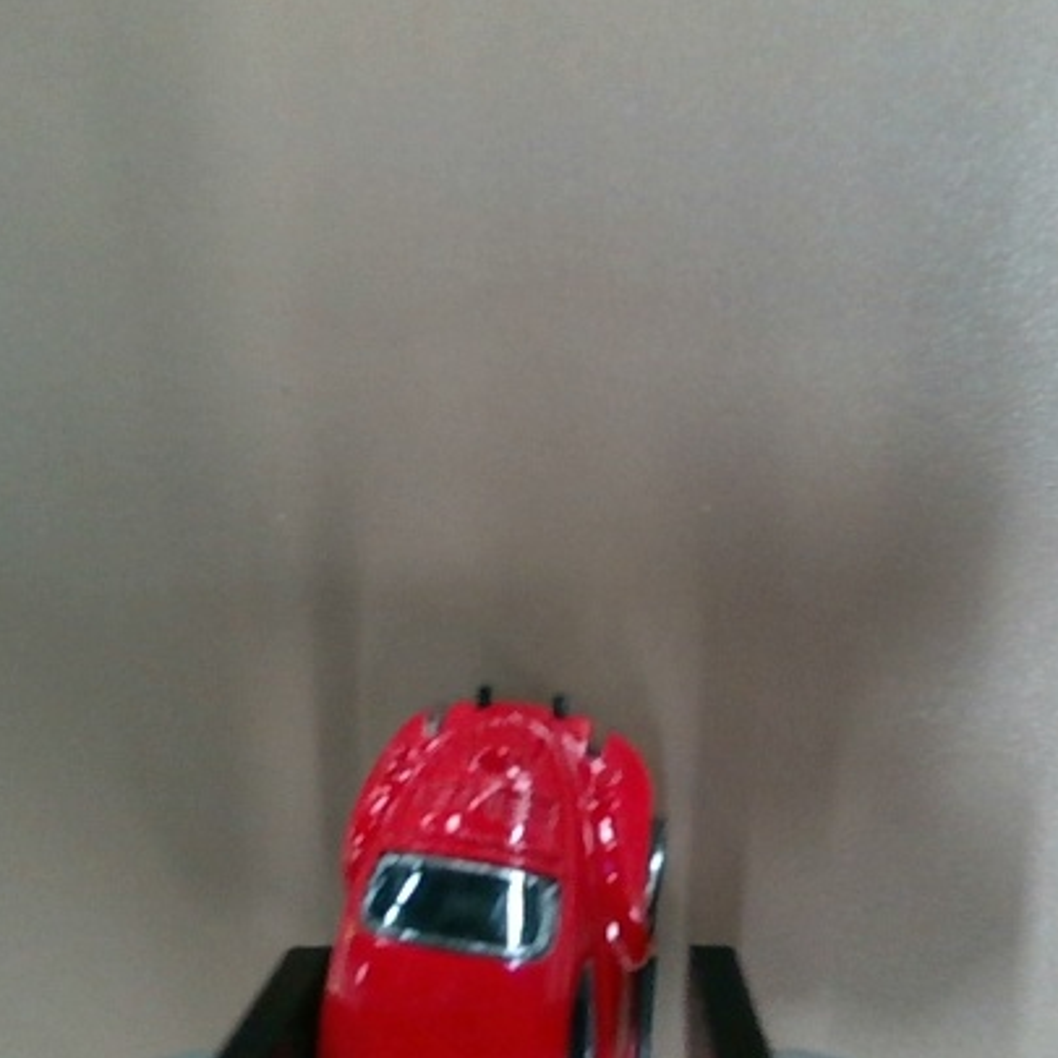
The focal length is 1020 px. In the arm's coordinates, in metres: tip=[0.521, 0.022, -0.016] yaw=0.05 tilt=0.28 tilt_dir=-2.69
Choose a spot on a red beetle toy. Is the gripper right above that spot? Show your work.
Red beetle toy: at (487, 944)
Going straight down, the gripper lands at: (508, 994)
Error right in the picture ≈ 0.008 m (measured in the arm's xy plane; from this camera angle, the point appears left of the landing spot)
Error up in the picture ≈ 0.028 m
Picture right, in the arm's axes = (cos(yaw), sin(yaw)) = (cos(0.05), sin(0.05)) = (0.999, 0.050)
Picture up, in the arm's axes = (-sin(yaw), cos(yaw)) = (-0.050, 0.999)
Move = error right · picture right + error up · picture up = 0.008 · (0.999, 0.050) + 0.028 · (-0.050, 0.999) = (0.007, 0.028) m
Goal = tip + move = (0.521, 0.022) + (0.007, 0.028) = (0.528, 0.050) m
Distance to move = √(0.007² + 0.028²) = 0.029 m
Lined up (within 0.02 m)? 0.029 ≥ 0.02, so no
